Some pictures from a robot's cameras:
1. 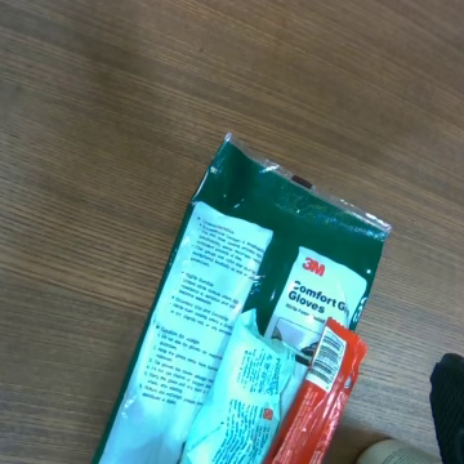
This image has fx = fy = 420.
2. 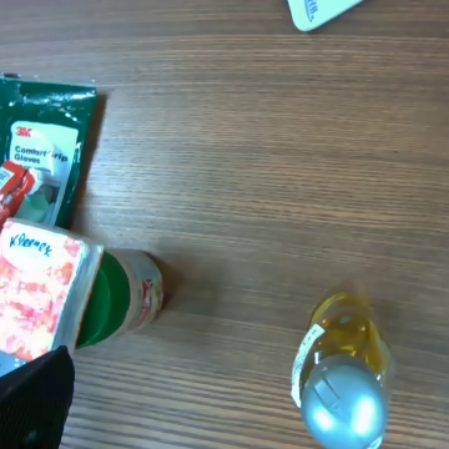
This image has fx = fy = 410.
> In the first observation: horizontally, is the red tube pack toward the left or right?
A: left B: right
B
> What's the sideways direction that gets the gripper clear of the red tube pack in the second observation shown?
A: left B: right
B
